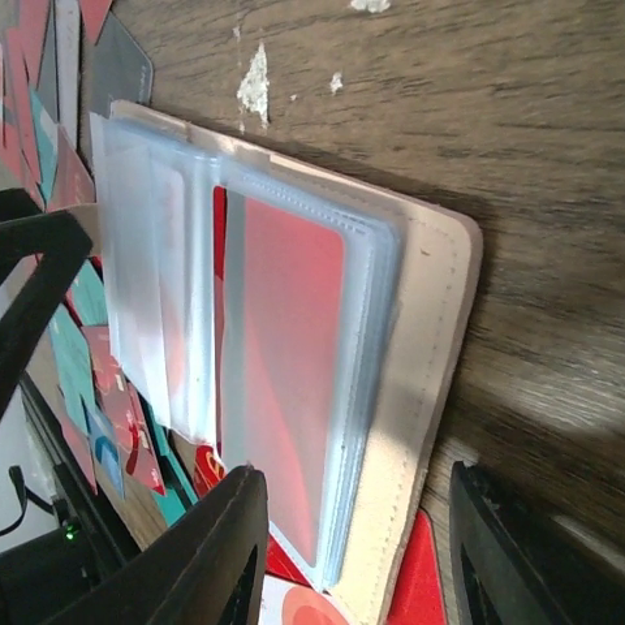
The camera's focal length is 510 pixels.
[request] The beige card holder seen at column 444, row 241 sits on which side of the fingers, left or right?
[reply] right
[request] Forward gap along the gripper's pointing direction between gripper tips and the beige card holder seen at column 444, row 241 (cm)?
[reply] 1.0
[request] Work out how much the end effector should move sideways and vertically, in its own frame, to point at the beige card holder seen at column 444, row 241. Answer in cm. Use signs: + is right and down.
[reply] (1.4, -4.6)
